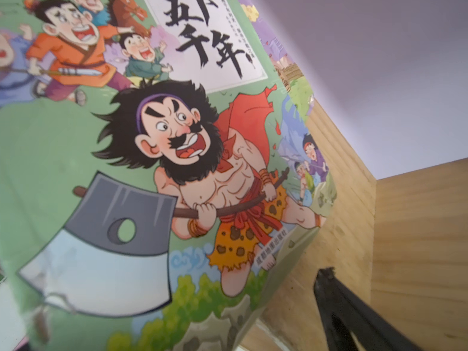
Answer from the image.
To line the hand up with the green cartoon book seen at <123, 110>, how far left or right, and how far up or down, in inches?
Pointing the fingers straight at the green cartoon book seen at <123, 110> calls for a shift of 1.5 inches to the left and 2.8 inches up.
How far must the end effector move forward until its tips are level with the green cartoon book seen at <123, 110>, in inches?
The remaining forward travel before the fingers are even with the green cartoon book seen at <123, 110> is 0.9 inches.
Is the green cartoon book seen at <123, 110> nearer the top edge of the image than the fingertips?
Yes.
